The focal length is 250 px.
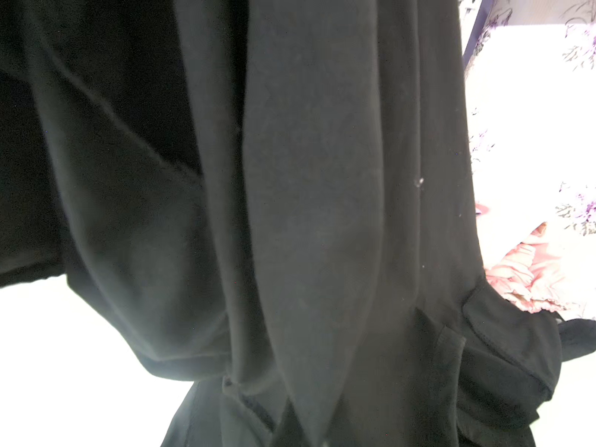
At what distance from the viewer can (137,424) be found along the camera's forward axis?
0.709 ft

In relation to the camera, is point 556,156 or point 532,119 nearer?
point 556,156

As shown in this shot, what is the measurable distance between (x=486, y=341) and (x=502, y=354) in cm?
1.5

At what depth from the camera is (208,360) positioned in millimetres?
91

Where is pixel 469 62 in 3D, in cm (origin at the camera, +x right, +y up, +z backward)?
(37.4, 32.8, -52.2)

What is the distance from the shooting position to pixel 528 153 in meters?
0.41

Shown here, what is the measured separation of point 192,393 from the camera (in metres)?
0.07

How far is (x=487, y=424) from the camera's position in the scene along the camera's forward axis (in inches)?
8.10

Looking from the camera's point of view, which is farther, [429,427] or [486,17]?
[486,17]

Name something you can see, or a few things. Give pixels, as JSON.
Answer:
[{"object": "cloth", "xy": [299, 193]}]

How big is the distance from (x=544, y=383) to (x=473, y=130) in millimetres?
462

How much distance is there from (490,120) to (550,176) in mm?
156

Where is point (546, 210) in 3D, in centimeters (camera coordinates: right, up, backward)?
(40.3, 2.0, -38.2)

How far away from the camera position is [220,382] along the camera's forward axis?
10.1 centimetres

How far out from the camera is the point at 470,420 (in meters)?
0.06

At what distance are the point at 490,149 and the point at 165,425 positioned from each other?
0.61 m

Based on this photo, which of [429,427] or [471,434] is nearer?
[471,434]

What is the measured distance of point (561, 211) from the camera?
0.36 metres
